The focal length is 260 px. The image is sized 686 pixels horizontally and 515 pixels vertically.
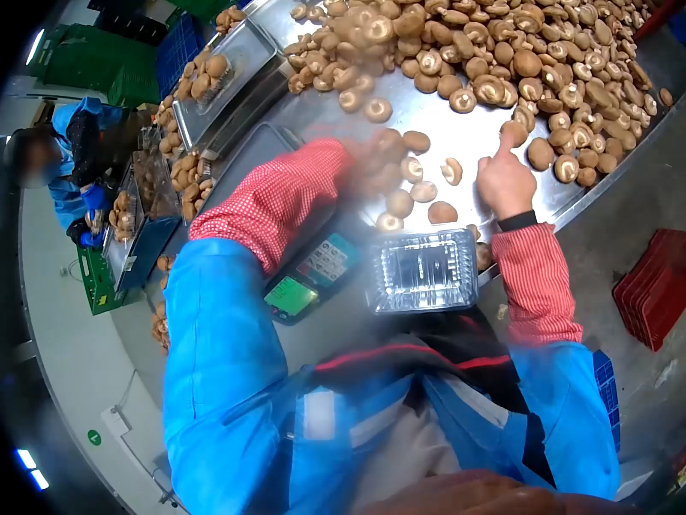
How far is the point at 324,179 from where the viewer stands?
0.337m

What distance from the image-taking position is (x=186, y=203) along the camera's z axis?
2.053ft

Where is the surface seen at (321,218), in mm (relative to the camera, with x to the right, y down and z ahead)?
(-33, -59, 402)

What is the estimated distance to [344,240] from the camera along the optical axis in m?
0.480

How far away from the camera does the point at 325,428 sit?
6.33 inches

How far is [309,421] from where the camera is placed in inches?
6.57

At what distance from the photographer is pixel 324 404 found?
0.594 feet

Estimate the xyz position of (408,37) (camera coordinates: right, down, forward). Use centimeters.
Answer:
(10.7, -40.8, 34.9)

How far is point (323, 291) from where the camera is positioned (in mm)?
557

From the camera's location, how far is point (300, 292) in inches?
21.59

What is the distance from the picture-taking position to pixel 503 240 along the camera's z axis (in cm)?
30.3
